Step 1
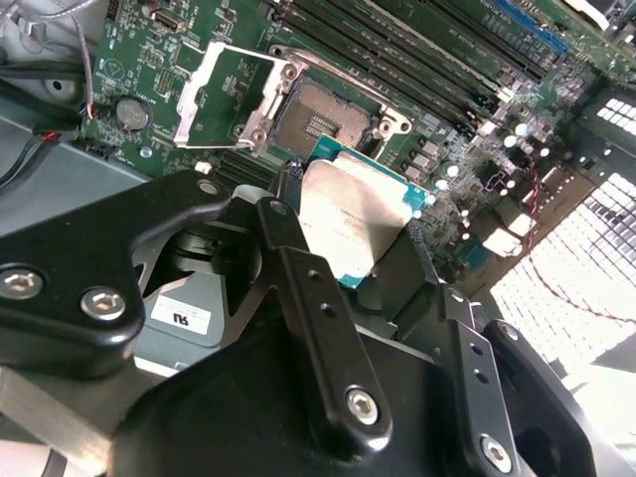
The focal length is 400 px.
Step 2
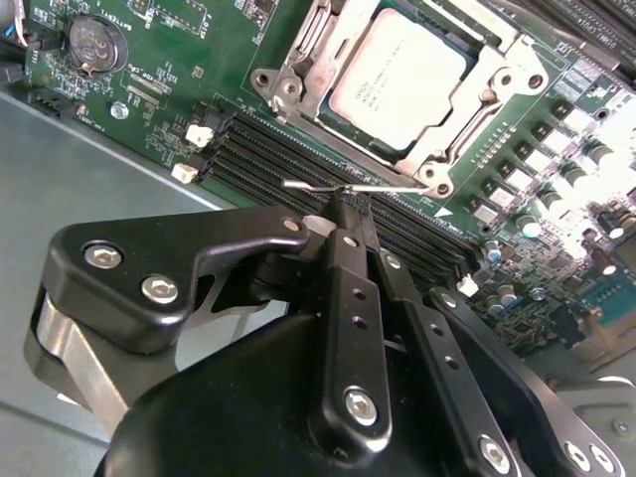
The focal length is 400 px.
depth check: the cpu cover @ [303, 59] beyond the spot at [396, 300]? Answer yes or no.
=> yes
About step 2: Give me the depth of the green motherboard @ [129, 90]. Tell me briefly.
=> The depth of the green motherboard @ [129, 90] is 174 mm.
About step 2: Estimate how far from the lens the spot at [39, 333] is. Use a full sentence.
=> The distance from the camera to the spot at [39, 333] is 77 mm.
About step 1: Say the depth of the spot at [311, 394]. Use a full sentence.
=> In camera coordinates, the spot at [311, 394] has a depth of 65 mm.
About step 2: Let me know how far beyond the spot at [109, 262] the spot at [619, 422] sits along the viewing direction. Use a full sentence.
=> The distance from the camera to the spot at [619, 422] minus the distance to the spot at [109, 262] comes out to 87 mm.
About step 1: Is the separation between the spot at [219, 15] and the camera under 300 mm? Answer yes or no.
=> yes
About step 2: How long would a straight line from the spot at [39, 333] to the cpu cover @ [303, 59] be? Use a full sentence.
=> distance from the spot at [39, 333] to the cpu cover @ [303, 59] is roughly 127 mm
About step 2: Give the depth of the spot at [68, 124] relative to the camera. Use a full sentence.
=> The distance from the camera to the spot at [68, 124] is 182 mm.
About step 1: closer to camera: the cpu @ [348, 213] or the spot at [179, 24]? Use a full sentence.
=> Out of the cpu @ [348, 213] and the spot at [179, 24], closest to the camera is the cpu @ [348, 213].
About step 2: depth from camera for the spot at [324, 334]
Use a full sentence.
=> Seen from the camera, the spot at [324, 334] lies at a depth of 80 mm.
